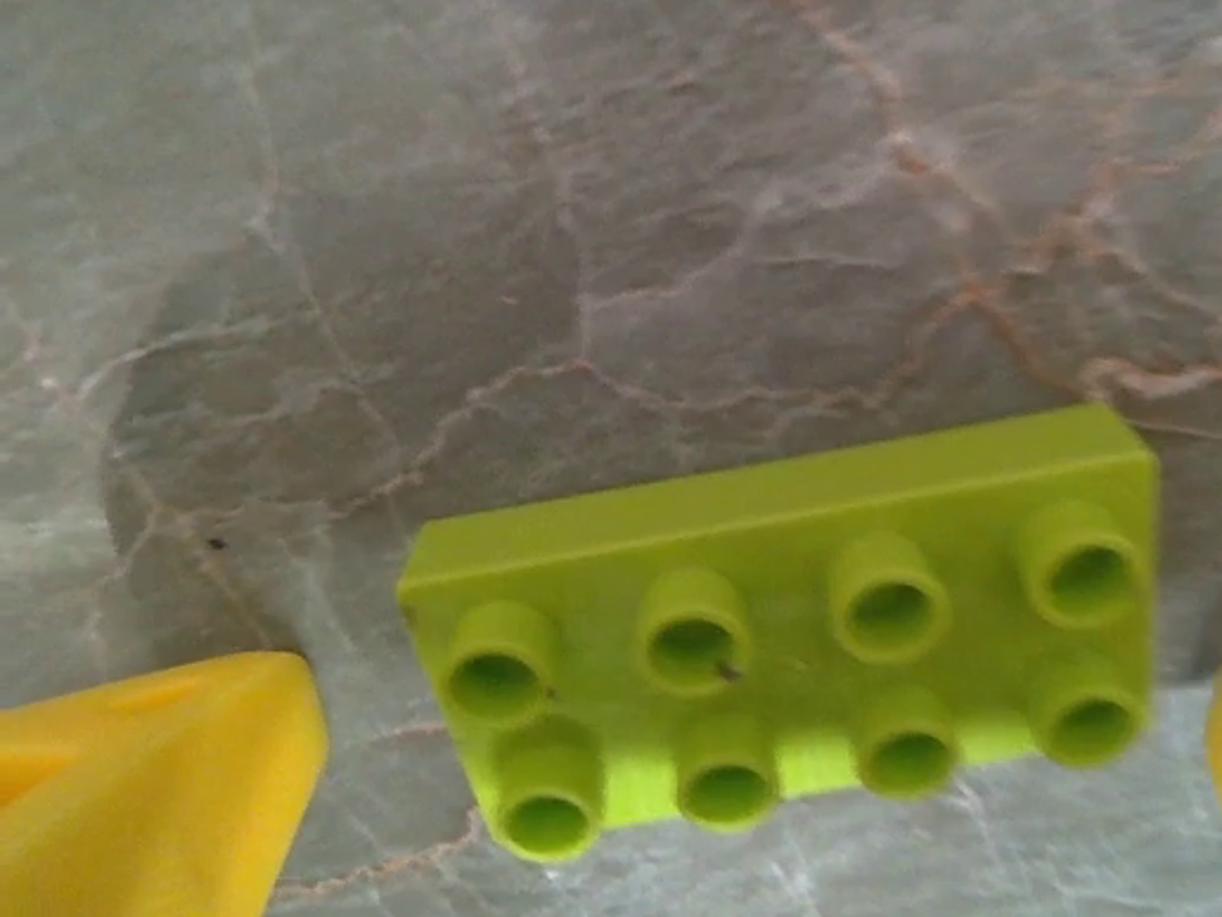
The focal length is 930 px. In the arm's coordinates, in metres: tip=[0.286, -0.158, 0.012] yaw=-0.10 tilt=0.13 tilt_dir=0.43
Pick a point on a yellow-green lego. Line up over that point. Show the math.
Yellow-green lego: at (794, 645)
Spot straight below the gripper: (758, 695)
Error right in the picture: about 0.003 m
Error up in the picture: about 0.013 m
Picture right, in the arm's axes = (cos(yaw), sin(yaw)) = (cos(-0.10), sin(-0.10)) = (0.995, -0.100)
Picture up, in the arm's axes = (-sin(yaw), cos(yaw)) = (0.100, 0.995)
Move = error right * picture right + error up * picture up = 0.003 * (0.995, -0.100) + 0.013 * (0.100, 0.995) = (0.004, 0.013) m
Target = tip + move = (0.286, -0.158) + (0.004, 0.013) = (0.290, -0.145) m
Distance to move = sqrt(0.004^2 + 0.013^2) = 0.014 m
Lined up already (within 0.02 m)? 0.014 < 0.02, so yes
